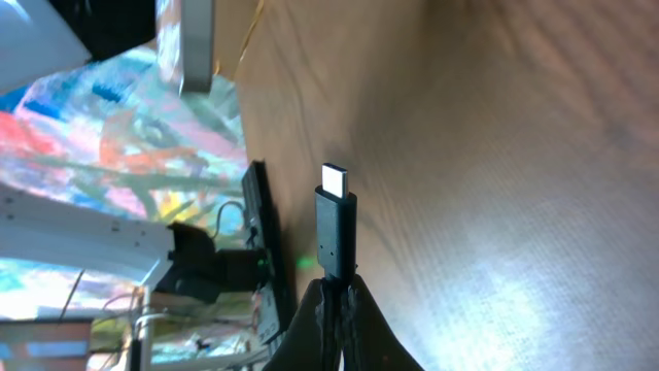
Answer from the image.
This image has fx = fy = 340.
Input: Depth of the spot at (160,200) from the viewer?
Output: ~116.8 cm
Input: Looking at this photo, what's the depth of the spot at (144,124)?
Output: ~90.9 cm
Input: dist the spot at (160,200) to the spot at (144,124)?
Output: ~35.1 cm
Input: From the camera, how far is the spot at (98,135)?
Output: ~89.9 cm
